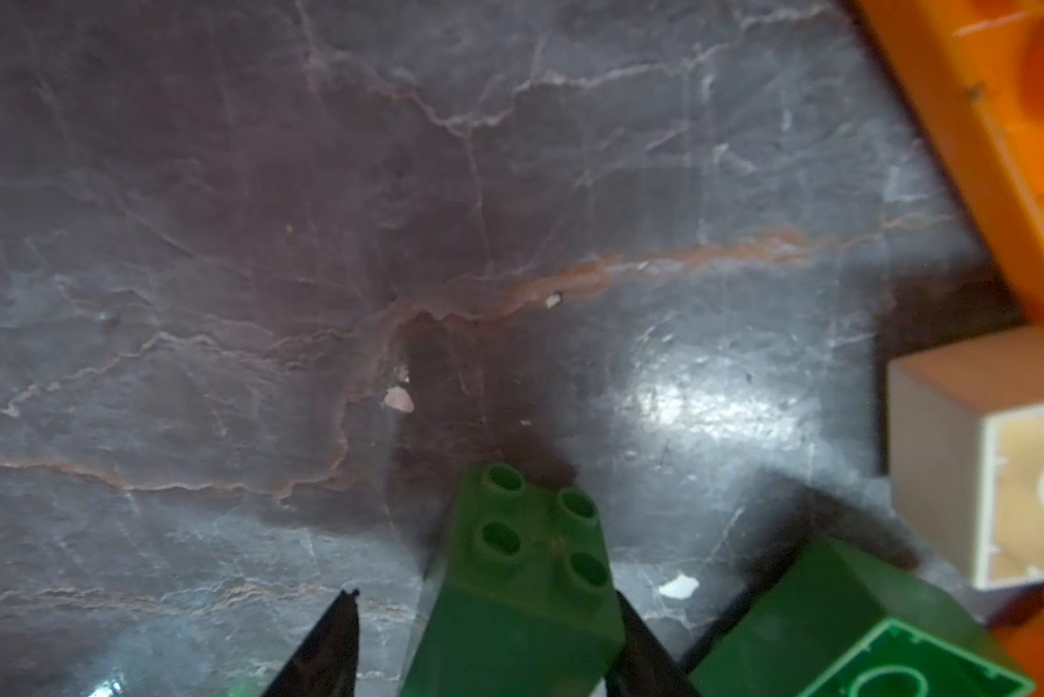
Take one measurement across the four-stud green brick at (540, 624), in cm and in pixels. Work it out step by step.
Real span: about 3.2 cm
Edge pixels: (437, 594), (621, 648)
Span in pixels = sqrt((621 - 437)^2 + (648 - 594)^2) = 192 px
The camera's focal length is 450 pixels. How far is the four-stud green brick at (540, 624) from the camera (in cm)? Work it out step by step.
Depth = focal length * real span / span in pixels = 450 * 3.2 / 192 = 7.5 cm
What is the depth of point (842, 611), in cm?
8.5
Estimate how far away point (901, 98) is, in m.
0.068
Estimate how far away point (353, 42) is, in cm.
7.2
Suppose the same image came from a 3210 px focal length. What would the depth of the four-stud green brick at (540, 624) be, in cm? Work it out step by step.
Depth = focal length * real span / span in pixels = 3210 * 3.2 / 192 = 53.5 cm
